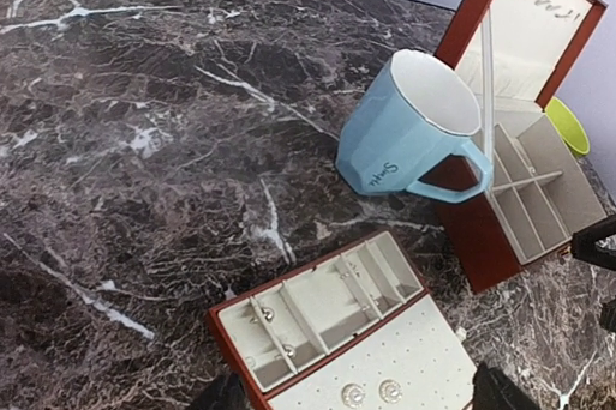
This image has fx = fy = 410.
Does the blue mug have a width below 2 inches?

no

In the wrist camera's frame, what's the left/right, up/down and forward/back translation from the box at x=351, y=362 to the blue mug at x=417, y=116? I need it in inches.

right 1.7 inches, then up 6.1 inches, then forward 0.9 inches

